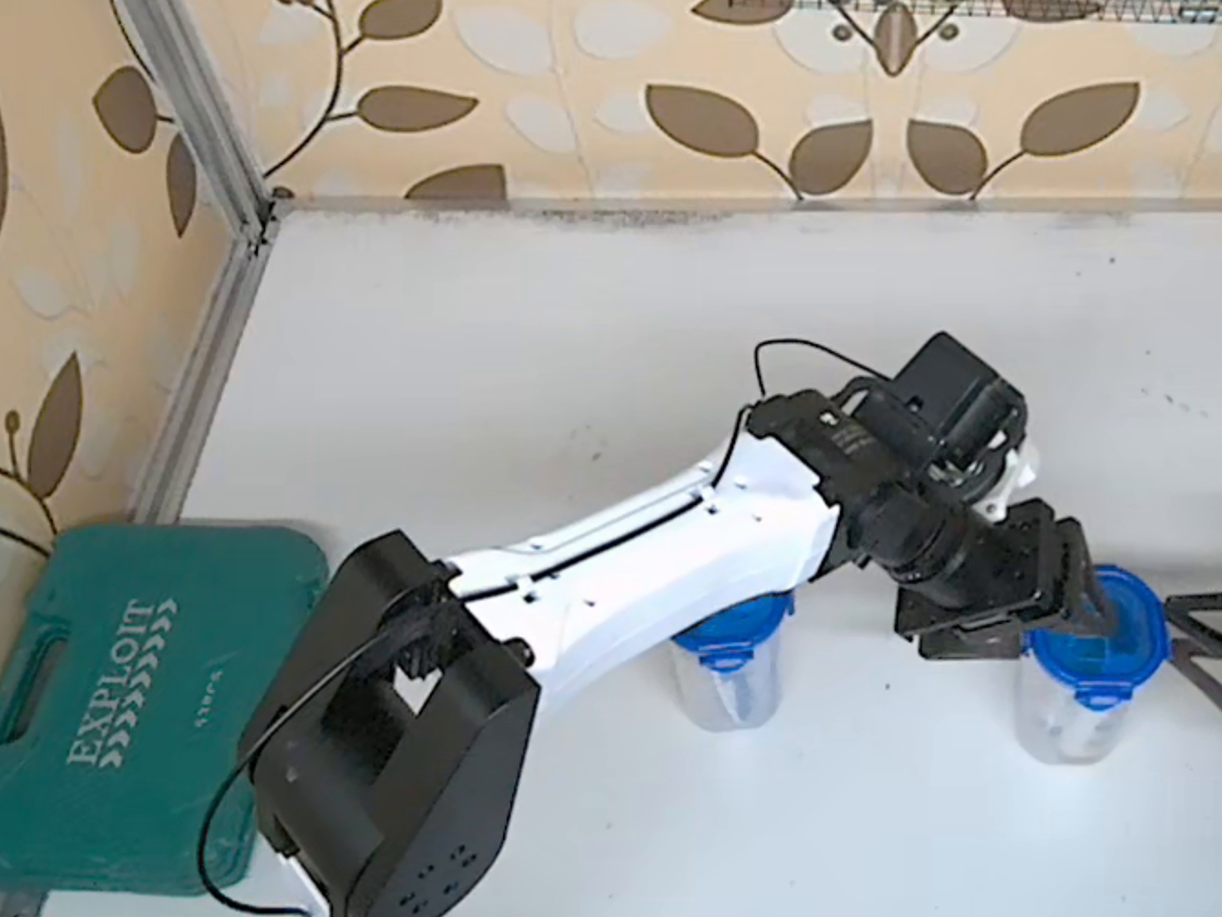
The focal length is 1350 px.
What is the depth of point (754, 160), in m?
1.227
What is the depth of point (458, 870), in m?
0.501
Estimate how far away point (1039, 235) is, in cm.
121.1
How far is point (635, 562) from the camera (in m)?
0.540
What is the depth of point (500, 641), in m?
0.488
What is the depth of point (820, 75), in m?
1.153
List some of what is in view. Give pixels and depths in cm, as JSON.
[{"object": "left clear toiletry cup", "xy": [725, 700], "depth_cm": 87.6}]
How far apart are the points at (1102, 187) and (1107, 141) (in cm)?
5.0
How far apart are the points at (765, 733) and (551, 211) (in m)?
0.535
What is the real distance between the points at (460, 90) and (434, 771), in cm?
81.1
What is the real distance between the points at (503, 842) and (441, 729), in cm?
8.2
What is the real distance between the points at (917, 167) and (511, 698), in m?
0.845
